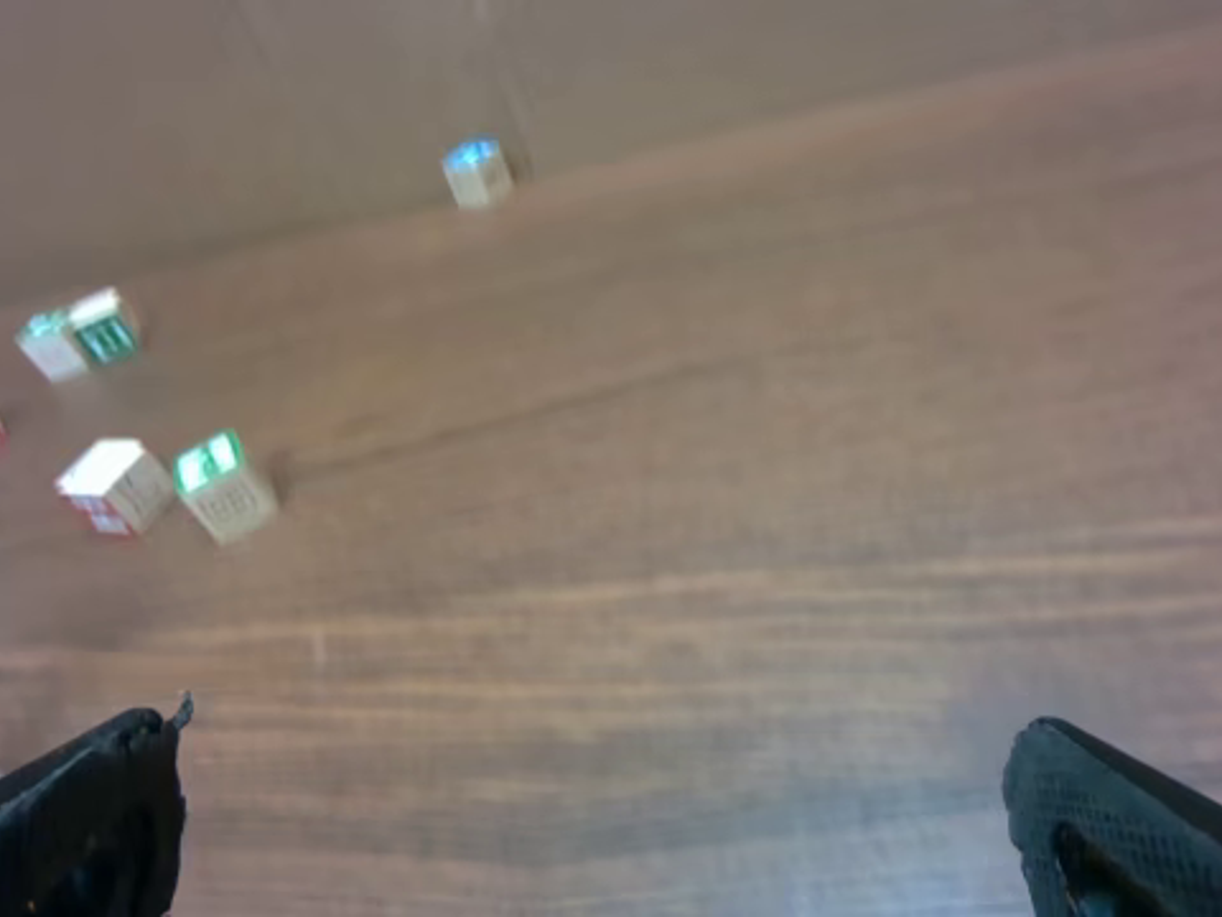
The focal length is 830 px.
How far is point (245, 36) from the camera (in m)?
0.536
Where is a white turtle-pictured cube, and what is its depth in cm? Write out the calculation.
Location: (115, 485)
Endpoints: (84, 452), (153, 521)
Apparent size = √((153 − 84)² + (521 − 452)²) = 98 px
True size ≈ 4.5 cm
Distance from the camera = focal length × true size ÷ apparent size = 830 × 4.5 ÷ 98 = 38.1 cm
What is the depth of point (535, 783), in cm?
23.0
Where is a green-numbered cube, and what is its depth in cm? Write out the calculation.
Location: (103, 319)
Endpoints: (89, 297), (121, 360)
Apparent size = √((121 − 89)² + (360 − 297)²) = 71 px
True size ≈ 4.5 cm
Distance from the camera = focal length × true size ÷ apparent size = 830 × 4.5 ÷ 71 = 52.6 cm
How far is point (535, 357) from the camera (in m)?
0.396
